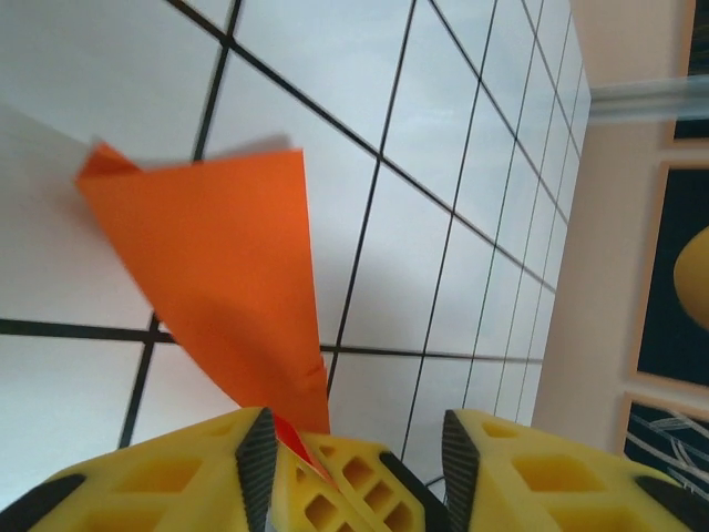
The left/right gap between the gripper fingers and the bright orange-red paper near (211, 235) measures 5.0 centimeters left.
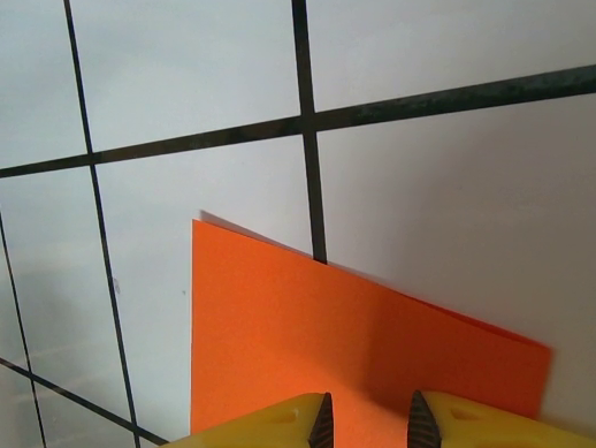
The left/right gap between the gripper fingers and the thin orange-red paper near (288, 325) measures 2.1 centimeters left.
